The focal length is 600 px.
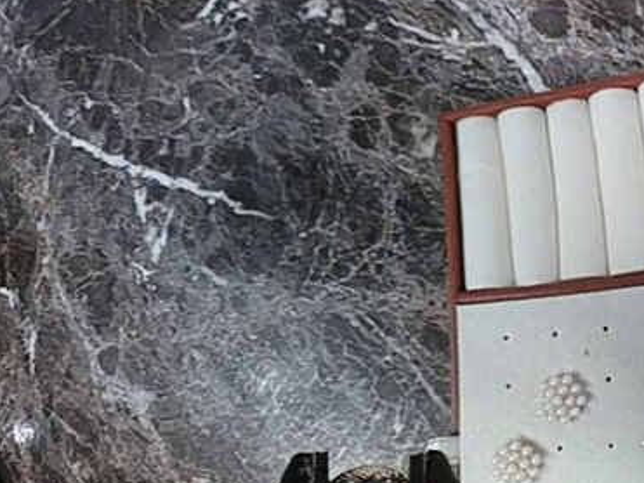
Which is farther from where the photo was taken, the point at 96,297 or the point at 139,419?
the point at 96,297

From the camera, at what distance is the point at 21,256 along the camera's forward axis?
0.357 meters

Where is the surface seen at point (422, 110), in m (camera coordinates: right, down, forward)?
(0.038, -0.050, 0.220)

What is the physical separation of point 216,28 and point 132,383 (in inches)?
7.26

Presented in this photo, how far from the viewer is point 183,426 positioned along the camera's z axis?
0.840 feet

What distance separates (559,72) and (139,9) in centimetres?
26.1

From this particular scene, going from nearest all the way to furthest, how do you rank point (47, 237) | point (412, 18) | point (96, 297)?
point (412, 18)
point (96, 297)
point (47, 237)

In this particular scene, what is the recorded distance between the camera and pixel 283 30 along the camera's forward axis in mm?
268

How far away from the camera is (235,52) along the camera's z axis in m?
0.283

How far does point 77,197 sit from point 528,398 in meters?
0.276

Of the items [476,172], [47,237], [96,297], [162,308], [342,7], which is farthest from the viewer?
[47,237]

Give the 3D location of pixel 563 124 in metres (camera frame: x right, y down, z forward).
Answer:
(0.074, -0.035, 0.169)

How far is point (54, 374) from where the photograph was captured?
12.40 inches

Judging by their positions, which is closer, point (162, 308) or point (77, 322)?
point (162, 308)

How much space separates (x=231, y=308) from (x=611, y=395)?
158 mm

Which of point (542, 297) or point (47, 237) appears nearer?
point (542, 297)

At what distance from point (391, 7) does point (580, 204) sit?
0.125 meters

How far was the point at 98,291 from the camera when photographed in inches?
11.99

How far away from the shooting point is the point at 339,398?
217 millimetres

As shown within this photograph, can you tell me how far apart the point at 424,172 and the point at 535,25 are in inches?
2.76

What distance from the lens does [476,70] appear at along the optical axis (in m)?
0.211

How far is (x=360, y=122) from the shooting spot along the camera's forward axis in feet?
0.770

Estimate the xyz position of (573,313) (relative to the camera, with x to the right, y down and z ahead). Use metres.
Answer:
(0.070, 0.021, 0.156)
